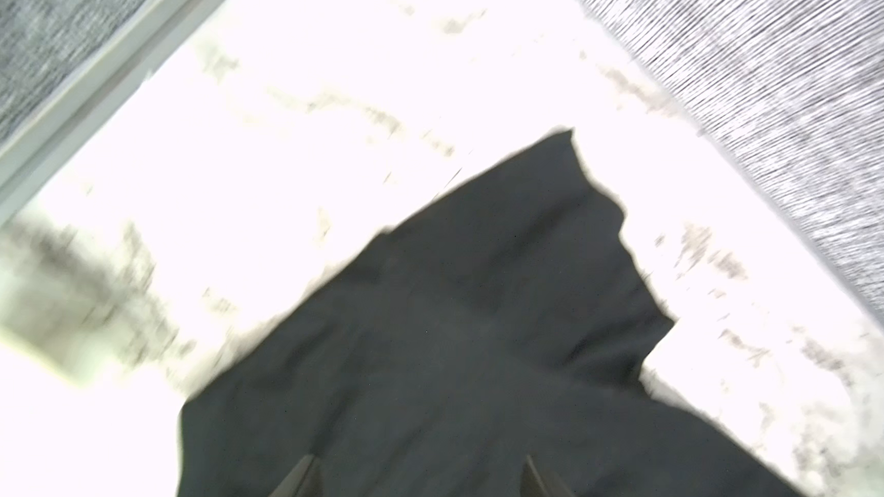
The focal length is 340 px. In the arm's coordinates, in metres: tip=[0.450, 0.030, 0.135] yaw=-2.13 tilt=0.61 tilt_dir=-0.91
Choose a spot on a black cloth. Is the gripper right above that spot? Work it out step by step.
Black cloth: pixel (459, 358)
Spot straight below the gripper: (371, 381)
Offset right in the picture: about 0.059 m
Offset up in the picture: about 0.012 m
Picture right, in the arm's axes = (cos(yaw), sin(yaw)) = (cos(-2.13), sin(-2.13)) = (-0.531, -0.848)
Picture up, in the arm's axes = (-sin(yaw), cos(yaw)) = (0.848, -0.531)
Move = offset right * picture right + offset up * picture up = 0.059 * (-0.531, -0.848) + 0.012 * (0.848, -0.531) = (-0.021, -0.056) m
New position = tip + move = (0.450, 0.030) + (-0.021, -0.056) = (0.429, -0.026) m
Distance to move = sqrt((-0.021)^2 + (-0.056)^2) = 0.060 m
Lined up (within 0.02 m)? 0.060 >= 0.02, so no
